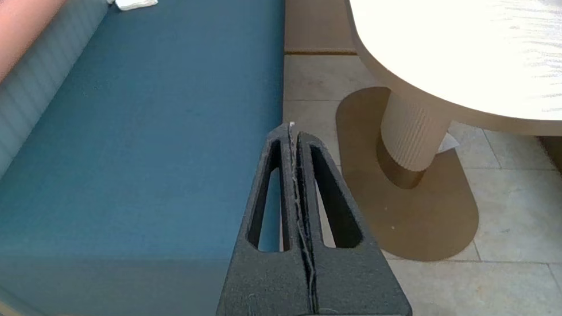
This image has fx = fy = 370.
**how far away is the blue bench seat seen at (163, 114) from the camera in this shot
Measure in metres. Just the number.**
0.727

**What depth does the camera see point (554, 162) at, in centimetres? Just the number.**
130.9

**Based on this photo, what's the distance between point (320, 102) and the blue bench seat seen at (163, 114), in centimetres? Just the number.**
83.0

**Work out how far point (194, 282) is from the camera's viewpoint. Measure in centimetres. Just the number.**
59.9

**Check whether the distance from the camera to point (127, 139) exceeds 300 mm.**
Yes

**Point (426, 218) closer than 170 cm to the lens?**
Yes

